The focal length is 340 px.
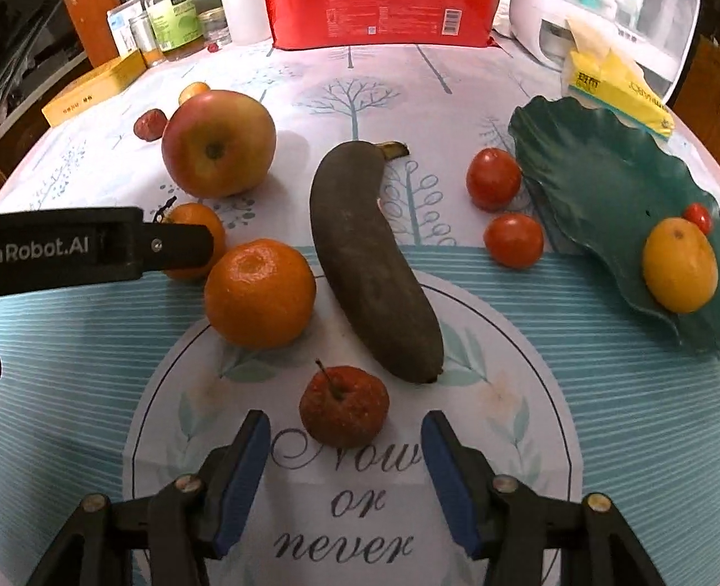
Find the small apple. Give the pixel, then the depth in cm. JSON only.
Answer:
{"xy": [345, 403], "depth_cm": 10.8}

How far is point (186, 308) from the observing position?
0.511ft

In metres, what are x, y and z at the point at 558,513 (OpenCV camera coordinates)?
(0.050, 0.052, 0.060)

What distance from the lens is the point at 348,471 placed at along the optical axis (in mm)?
117

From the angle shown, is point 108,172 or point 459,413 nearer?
point 459,413

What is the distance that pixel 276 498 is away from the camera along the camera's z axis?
0.111 m

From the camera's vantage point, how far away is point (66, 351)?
144mm

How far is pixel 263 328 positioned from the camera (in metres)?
0.119

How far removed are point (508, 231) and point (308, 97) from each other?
213 millimetres

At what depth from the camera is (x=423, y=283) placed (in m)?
0.159

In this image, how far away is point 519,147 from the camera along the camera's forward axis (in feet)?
0.579

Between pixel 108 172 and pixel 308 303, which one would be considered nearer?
pixel 308 303

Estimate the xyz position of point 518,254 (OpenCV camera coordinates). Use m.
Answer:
(0.075, -0.020, 0.148)

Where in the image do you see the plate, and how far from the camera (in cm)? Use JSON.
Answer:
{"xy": [594, 169], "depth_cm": 20.7}

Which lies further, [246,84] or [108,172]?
[246,84]

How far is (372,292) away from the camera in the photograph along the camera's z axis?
126mm

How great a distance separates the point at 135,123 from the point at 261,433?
0.298 meters

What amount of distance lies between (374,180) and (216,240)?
8.2 cm

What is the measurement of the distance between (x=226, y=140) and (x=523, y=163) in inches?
6.47
